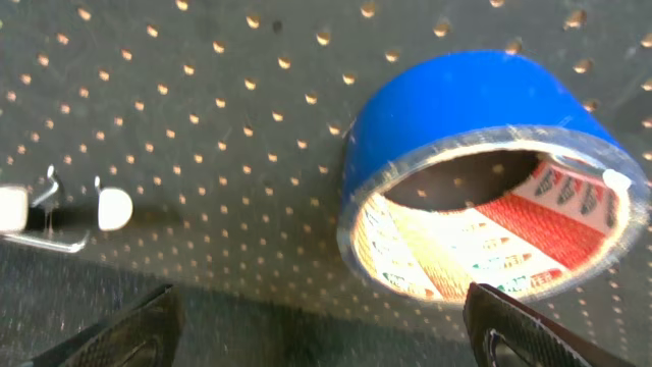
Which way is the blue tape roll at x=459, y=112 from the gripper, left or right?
right

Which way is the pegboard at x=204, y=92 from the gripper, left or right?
left

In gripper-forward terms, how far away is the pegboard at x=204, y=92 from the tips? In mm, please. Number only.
70

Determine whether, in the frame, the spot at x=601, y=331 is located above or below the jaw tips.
below

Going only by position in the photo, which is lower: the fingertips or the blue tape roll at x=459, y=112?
the fingertips

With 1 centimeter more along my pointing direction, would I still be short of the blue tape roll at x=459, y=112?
yep

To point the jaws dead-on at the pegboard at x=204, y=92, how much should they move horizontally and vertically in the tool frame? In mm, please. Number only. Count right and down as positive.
-53, -42

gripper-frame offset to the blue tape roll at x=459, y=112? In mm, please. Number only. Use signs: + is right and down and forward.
39, -47, 24

